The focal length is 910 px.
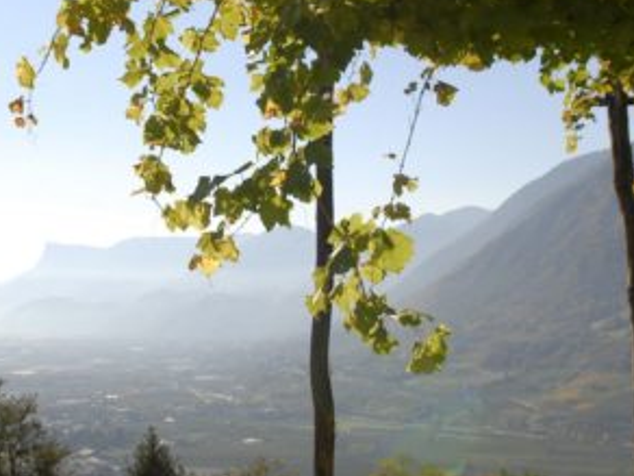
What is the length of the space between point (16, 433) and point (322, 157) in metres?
33.2

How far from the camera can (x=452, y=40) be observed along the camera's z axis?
147 inches

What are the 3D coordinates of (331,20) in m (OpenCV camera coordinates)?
(0.05, -0.77, 3.19)

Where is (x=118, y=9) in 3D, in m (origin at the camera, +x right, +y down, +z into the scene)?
(-0.83, -0.96, 3.71)

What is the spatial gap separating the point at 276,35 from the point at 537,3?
1.15m

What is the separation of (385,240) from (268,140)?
0.68 m

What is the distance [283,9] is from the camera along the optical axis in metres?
3.25

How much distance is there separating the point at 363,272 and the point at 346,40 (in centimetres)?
84

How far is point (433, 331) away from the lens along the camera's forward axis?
127 inches

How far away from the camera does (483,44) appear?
3.94m

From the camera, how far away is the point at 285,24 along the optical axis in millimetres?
3144

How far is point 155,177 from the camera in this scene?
4.14m

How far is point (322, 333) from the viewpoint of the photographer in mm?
7714

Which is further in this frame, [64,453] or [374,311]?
[64,453]

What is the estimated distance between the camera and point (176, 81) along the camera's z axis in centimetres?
421

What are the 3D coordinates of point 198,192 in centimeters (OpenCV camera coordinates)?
(-42, -16, 322)

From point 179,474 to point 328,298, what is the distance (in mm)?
38261

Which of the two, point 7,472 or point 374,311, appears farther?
point 7,472

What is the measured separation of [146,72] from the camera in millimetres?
4169

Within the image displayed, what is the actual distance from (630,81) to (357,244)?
370 centimetres
